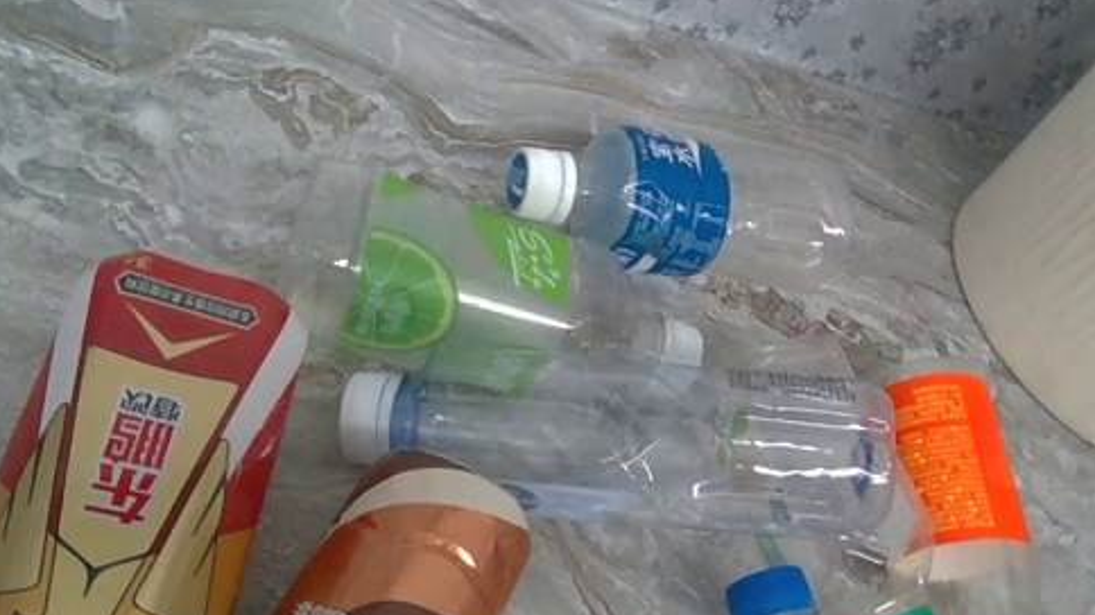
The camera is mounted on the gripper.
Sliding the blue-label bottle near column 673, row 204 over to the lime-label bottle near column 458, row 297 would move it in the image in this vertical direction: down.
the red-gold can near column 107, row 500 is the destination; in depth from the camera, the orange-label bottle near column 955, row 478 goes closer
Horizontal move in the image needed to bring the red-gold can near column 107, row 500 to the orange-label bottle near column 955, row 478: right.
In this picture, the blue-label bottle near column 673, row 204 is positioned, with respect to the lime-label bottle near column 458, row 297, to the right.
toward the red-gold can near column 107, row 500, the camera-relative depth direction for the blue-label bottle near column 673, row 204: closer
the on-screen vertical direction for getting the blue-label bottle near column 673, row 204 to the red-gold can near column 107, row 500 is down
